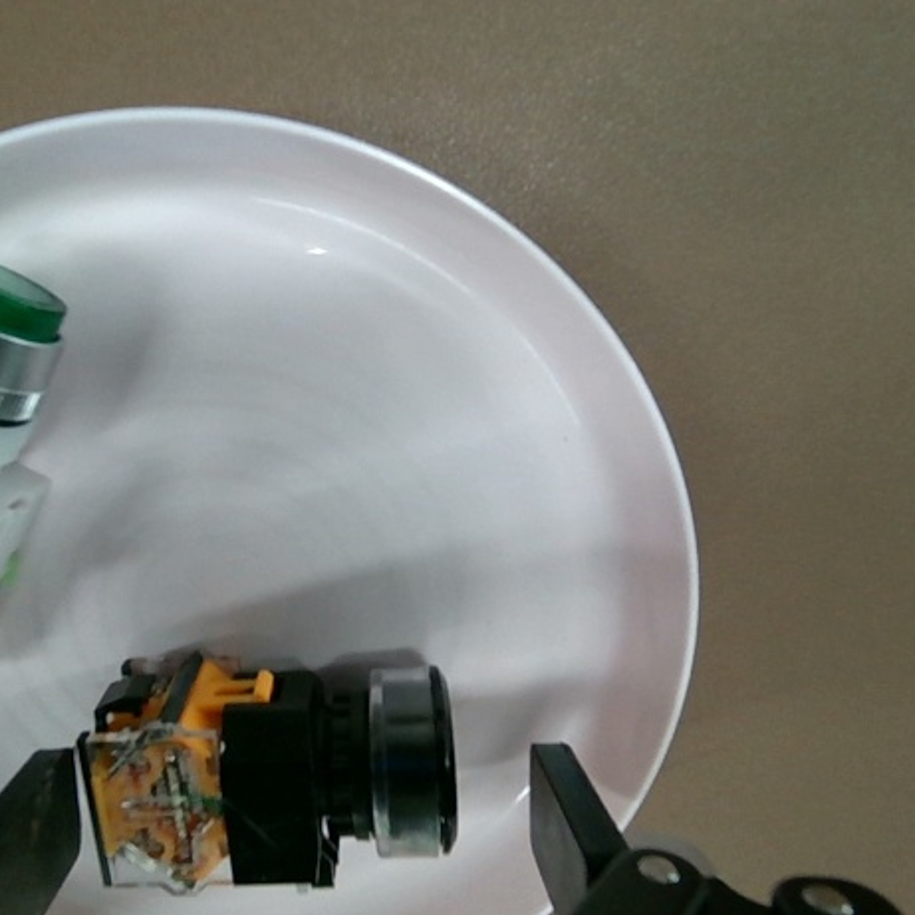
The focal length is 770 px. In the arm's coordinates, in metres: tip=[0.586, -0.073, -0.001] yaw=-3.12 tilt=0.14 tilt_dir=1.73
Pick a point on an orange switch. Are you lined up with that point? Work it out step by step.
Orange switch: pixel (262, 777)
Going straight down, the gripper lands at: (303, 759)
Gap right in the image ~ -0.007 m
Gap up in the image ~ 0.013 m, after correcting for the viewing angle (in raw pixels, the point is below the landing spot)
Image right, in the arm's axes = (cos(yaw), sin(yaw)) = (cos(-3.12), sin(-3.12)) = (-1.000, -0.022)
Image up, in the arm's axes = (-sin(yaw), cos(yaw)) = (0.022, -1.000)
Move = gap right * image right + gap up * image up = -0.007 * (-1.000, -0.022) + 0.013 * (0.022, -1.000) = (0.007, -0.013) m
New position = tip + move = (0.586, -0.073) + (0.007, -0.013) = (0.593, -0.086) m
Length of the move = sqrt(0.007**2 + (-0.013)**2) = 0.015 m
Lined up (within 0.02 m)? 0.015 < 0.02, so yes
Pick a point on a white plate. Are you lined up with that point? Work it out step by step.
White plate: pixel (509, 399)
Going straight down, the gripper lands at: (303, 759)
Gap right in the image ~ 0.041 m
Gap up in the image ~ 0.076 m
Image right, in the arm's axes = (cos(yaw), sin(yaw)) = (cos(-3.12), sin(-3.12)) = (-1.000, -0.022)
Image up, in the arm's axes = (-sin(yaw), cos(yaw)) = (0.022, -1.000)
Move = gap right * image right + gap up * image up = 0.041 * (-1.000, -0.022) + 0.076 * (0.022, -1.000) = (-0.039, -0.077) m
New position = tip + move = (0.586, -0.073) + (-0.039, -0.077) = (0.547, -0.150) m
Length of the move = sqrt((-0.039)**2 + (-0.077)**2) = 0.086 m
Lined up (within 0.02 m)? 0.086 >= 0.02, so no
